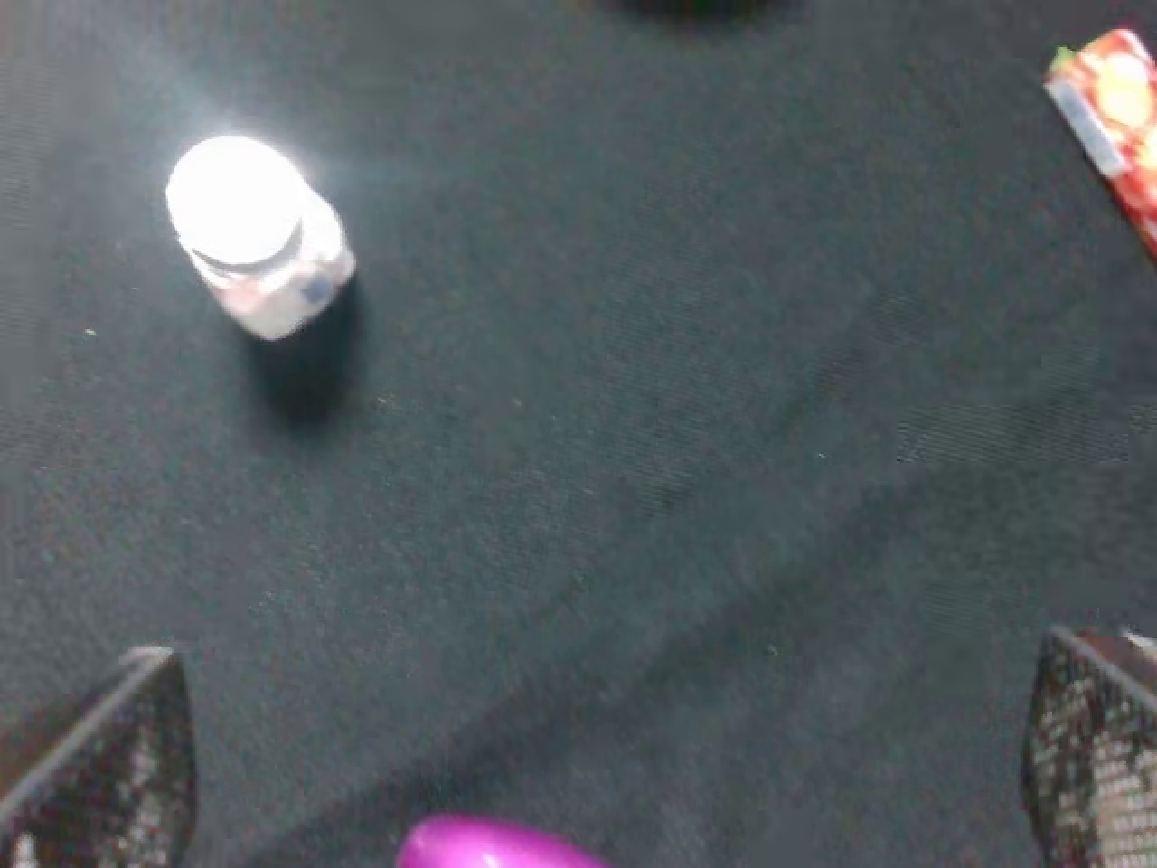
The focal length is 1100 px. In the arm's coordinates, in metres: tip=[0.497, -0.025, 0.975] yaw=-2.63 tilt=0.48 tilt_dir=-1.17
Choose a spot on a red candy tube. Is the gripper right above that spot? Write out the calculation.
Red candy tube: pixel (1112, 118)
Where the gripper would land: (524, 586)
Offset right in the picture ≈ 0.206 m
Offset up in the picture ≈ 0.162 m
Picture right, in the arm's axes = (cos(yaw), sin(yaw)) = (cos(-2.63), sin(-2.63)) = (-0.872, -0.490)
Picture up, in the arm's axes = (-sin(yaw), cos(yaw)) = (0.490, -0.872)
Move = offset right · picture right + offset up · picture up = 0.206 · (-0.872, -0.490) + 0.162 · (0.490, -0.872) = (-0.100, -0.242) m
Target = tip + move = (0.497, -0.025) + (-0.100, -0.242) = (0.397, -0.267) m
Length of the move = √((-0.100)² + (-0.242)²) = 0.262 m
Lined up (within 0.02 m)? 0.262 ≥ 0.02, so no
